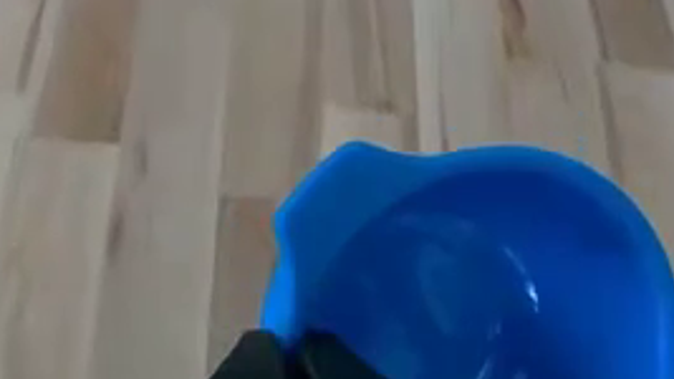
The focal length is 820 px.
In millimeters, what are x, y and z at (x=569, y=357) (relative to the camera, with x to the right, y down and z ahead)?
(36, 27, 133)

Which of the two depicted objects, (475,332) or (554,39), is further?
(554,39)

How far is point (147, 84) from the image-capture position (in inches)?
14.26

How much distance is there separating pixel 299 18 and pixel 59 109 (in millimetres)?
123

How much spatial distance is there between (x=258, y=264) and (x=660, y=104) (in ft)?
0.70

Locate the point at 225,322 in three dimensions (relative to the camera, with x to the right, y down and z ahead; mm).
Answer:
(-44, 52, 317)

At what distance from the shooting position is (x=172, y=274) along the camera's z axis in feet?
1.05

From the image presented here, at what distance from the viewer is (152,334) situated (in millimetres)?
308

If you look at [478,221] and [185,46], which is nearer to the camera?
[478,221]

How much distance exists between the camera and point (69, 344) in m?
0.30

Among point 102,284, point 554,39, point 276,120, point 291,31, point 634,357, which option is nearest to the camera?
point 634,357

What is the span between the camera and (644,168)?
1.293ft

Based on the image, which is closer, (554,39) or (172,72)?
(172,72)

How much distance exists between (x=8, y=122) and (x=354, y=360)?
0.29 metres

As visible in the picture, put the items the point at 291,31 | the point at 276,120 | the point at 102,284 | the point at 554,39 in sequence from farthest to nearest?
the point at 554,39 → the point at 291,31 → the point at 276,120 → the point at 102,284

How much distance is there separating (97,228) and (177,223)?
3.3 cm

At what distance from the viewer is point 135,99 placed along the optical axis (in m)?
0.36

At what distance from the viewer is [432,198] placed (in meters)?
0.13

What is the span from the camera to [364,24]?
40.3cm

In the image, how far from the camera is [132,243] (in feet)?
1.06

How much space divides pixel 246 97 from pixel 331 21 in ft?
0.20

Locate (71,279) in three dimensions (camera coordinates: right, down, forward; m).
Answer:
(-0.105, 0.035, 0.311)

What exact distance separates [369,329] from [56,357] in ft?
0.68
